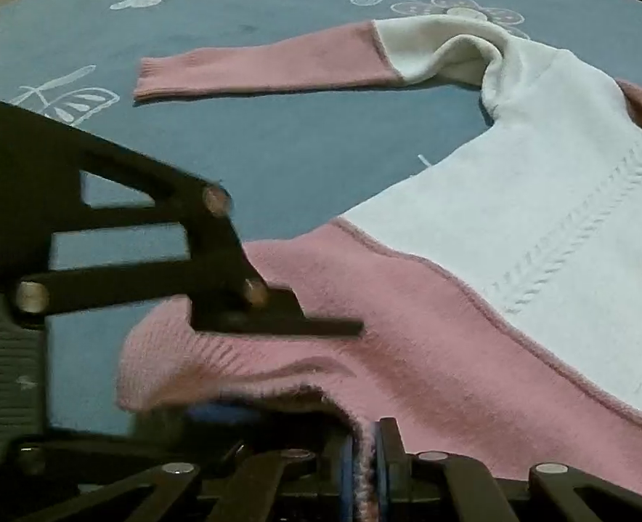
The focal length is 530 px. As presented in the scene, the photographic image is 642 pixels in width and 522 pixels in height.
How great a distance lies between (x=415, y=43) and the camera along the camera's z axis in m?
0.431

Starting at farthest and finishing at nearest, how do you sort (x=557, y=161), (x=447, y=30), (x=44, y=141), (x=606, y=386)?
(x=447, y=30)
(x=557, y=161)
(x=606, y=386)
(x=44, y=141)

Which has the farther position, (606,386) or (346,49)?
(346,49)

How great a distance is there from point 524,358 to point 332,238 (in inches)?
4.69

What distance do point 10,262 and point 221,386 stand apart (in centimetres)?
6.9

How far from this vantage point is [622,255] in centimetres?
27.7

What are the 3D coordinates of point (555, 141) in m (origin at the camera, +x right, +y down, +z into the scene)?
(0.164, -0.087, 0.353)

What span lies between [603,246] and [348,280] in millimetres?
155

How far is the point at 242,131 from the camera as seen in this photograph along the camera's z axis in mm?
395

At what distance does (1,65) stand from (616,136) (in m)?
0.693

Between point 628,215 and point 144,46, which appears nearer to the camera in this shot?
point 628,215

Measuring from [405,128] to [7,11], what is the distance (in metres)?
0.861

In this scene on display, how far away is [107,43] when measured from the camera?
1.900ft

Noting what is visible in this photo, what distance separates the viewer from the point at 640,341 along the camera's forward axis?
231 mm

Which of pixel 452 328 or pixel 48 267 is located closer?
pixel 48 267

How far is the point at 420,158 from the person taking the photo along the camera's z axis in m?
0.358

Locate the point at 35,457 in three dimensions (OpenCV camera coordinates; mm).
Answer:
(-72, 47, 115)

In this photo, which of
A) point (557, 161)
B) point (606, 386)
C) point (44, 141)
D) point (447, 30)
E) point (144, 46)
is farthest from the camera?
point (144, 46)

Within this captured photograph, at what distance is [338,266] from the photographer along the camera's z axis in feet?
0.839

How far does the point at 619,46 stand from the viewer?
556 mm

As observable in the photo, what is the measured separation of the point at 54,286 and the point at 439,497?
9.8 cm

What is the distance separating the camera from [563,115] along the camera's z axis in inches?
14.42

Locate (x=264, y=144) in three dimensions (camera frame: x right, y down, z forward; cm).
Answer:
(-4.1, -8.3, 38.0)
